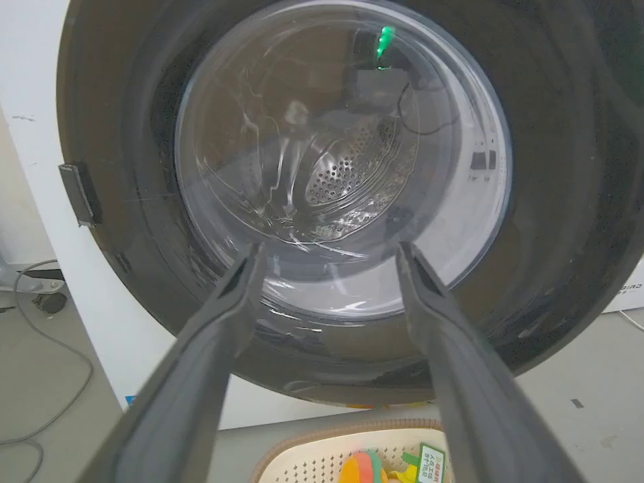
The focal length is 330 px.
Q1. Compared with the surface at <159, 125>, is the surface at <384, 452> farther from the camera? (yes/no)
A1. Yes.

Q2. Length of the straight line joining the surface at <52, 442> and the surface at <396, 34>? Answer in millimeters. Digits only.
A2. 825

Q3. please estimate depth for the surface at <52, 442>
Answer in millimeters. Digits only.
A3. 579

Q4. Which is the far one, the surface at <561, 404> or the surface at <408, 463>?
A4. surface at <561, 404>

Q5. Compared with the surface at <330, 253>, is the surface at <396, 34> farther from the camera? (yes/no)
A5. No.

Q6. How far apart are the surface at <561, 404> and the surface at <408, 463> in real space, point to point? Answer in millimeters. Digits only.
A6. 402

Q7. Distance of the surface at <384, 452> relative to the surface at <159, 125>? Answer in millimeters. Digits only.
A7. 491

